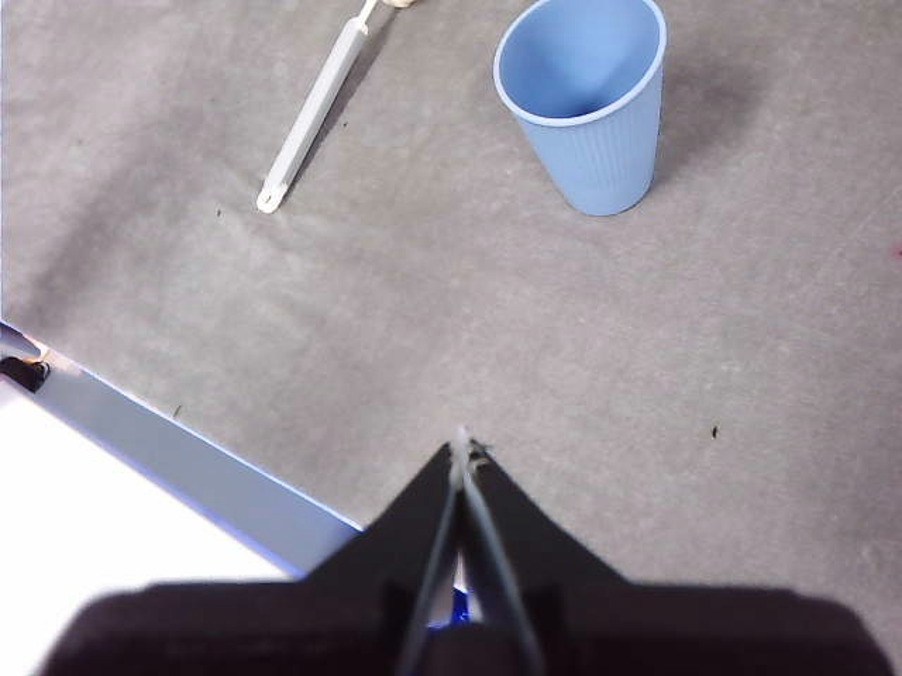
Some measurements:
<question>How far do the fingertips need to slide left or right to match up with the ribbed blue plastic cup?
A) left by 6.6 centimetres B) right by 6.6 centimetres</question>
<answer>B</answer>
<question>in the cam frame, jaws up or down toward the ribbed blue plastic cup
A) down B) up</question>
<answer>B</answer>
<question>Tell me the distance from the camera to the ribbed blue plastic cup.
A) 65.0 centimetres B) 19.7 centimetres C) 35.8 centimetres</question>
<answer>C</answer>
